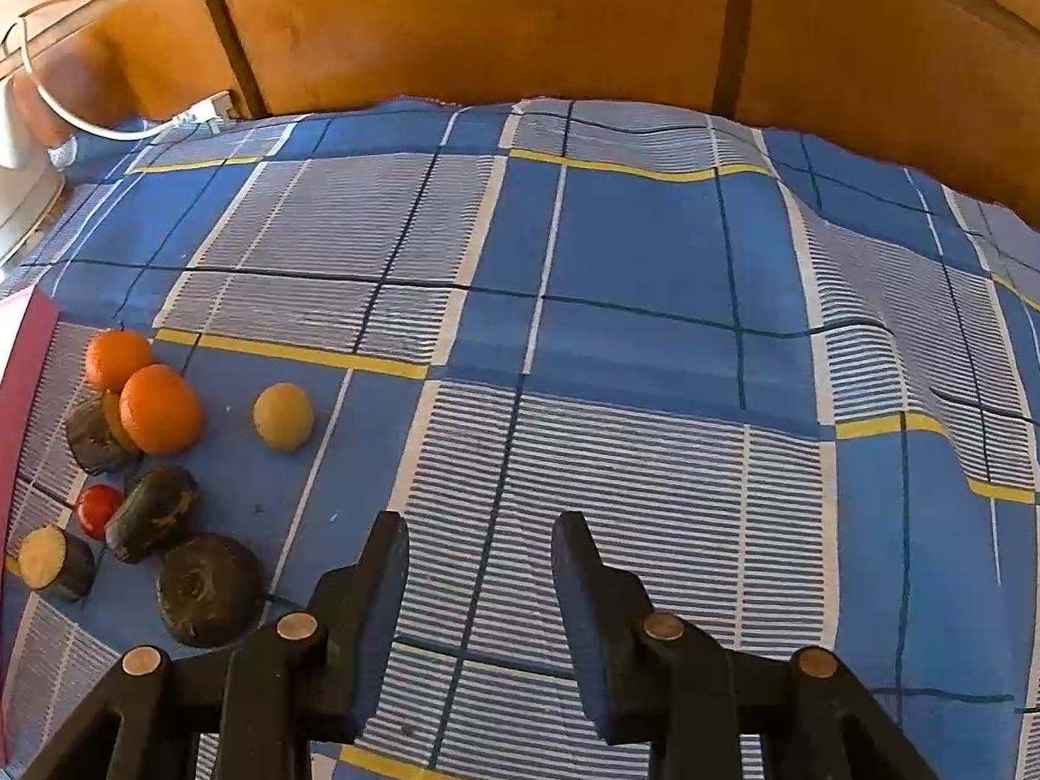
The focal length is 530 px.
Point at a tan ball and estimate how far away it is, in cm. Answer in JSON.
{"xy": [283, 415], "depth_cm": 20.5}
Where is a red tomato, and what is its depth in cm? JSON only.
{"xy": [97, 504], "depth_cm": 18.5}
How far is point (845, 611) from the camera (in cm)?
15.2
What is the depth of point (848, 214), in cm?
25.9
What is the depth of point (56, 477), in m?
0.216
